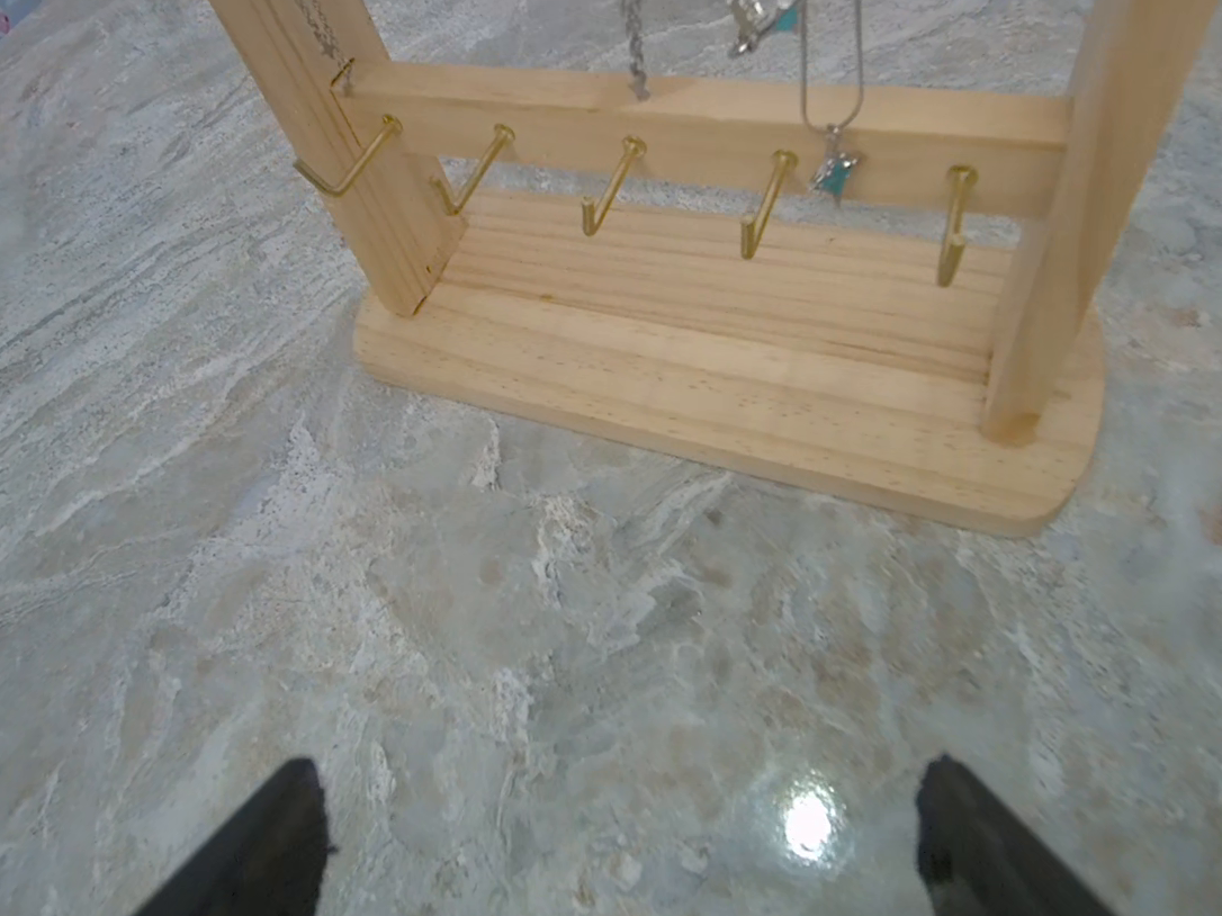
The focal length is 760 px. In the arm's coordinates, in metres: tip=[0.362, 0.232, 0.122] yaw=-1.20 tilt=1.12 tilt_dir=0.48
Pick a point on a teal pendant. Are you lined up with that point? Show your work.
Teal pendant: pixel (837, 172)
Spot straight below the gripper: (734, 883)
Error right in the image ≈ 0.043 m
Error up in the image ≈ 0.127 m
Image right, in the arm's axes = (cos(yaw), sin(yaw)) = (cos(-1.20), sin(-1.20)) = (0.362, -0.932)
Image up, in the arm's axes = (-sin(yaw), cos(yaw)) = (0.932, 0.362)
Move = error right × image right + error up × image up = 0.043 × (0.362, -0.932) + 0.127 × (0.932, 0.362) = (0.134, 0.006) m
Target = tip + move = (0.362, 0.232) + (0.134, 0.006) = (0.496, 0.238) m
Distance to move = √(0.134² + 0.006²) = 0.134 m
Lined up (within 0.02 m)? 0.134 ≥ 0.02, so no
